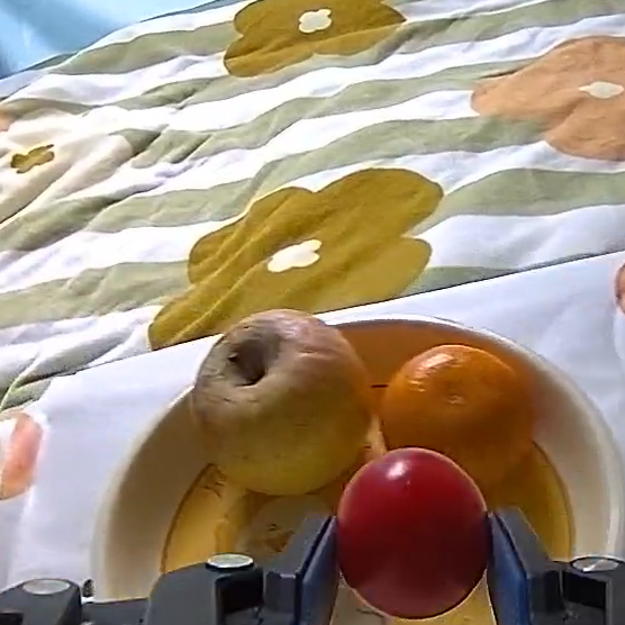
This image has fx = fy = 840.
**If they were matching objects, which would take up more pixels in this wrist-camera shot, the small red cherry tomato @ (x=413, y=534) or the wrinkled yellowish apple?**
the small red cherry tomato

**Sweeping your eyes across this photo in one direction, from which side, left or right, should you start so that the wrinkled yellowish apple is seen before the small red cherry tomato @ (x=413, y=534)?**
left

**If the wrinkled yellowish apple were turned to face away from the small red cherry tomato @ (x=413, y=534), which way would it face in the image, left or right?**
left

